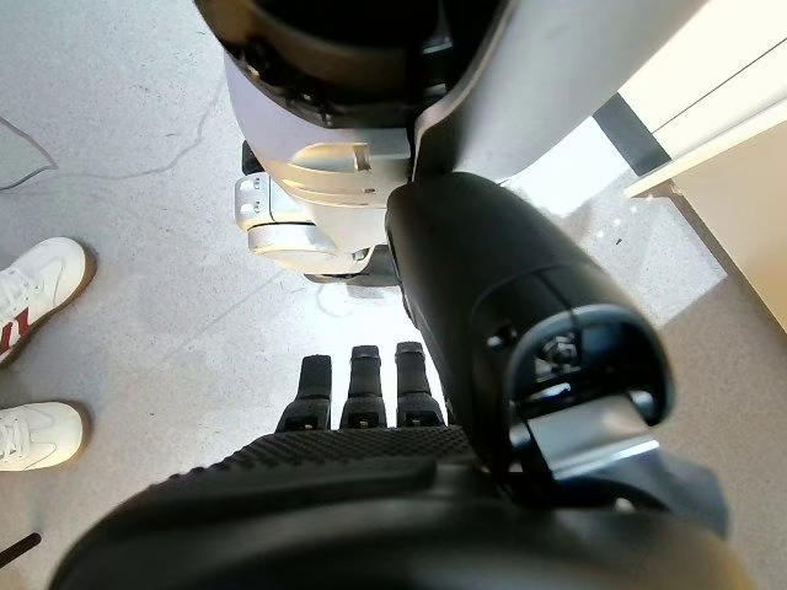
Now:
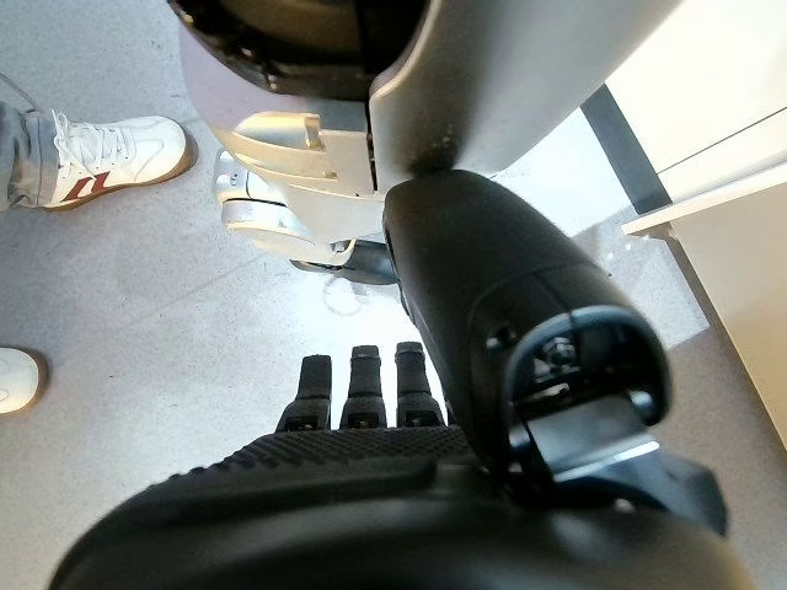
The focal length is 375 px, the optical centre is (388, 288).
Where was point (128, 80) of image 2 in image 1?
[122, 126]
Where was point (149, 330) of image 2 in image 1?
[181, 363]
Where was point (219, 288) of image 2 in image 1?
[241, 313]
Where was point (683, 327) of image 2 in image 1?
[700, 280]
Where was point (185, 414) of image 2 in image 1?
[227, 440]
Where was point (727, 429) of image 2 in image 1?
[761, 374]
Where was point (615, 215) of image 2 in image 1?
[615, 181]
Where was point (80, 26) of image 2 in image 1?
[68, 82]
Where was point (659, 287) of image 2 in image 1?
[671, 244]
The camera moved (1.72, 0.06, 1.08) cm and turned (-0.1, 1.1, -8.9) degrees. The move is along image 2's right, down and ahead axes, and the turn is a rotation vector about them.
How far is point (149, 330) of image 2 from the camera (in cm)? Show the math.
In image 1: (181, 363)
Lens distortion: small
With the camera's turn undone = (181, 363) rotated by (0.1, -1.1, 8.9) degrees = (162, 329)
Disparity in x = 162 - 149 = 13 px
Pixels from centre = 162 - 388 = -226 px
Depth = (focal length × move right - pixels from centre × move ahead) / disparity = (375 × 1.72 - (-226) × 1.08) / 13 = (645 - (-244.08)) / 13 = 889.08 / 13 = 68.4 cm
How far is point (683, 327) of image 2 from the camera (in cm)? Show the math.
In image 1: (700, 280)
Lens distortion: small
With the camera's turn undone = (700, 280) rotated by (0.1, -1.1, 8.9) degrees = (686, 327)
Disparity in x = 686 - 683 = 3 px, too small to triangulate
Depth by eye ≈ 75.4 cm
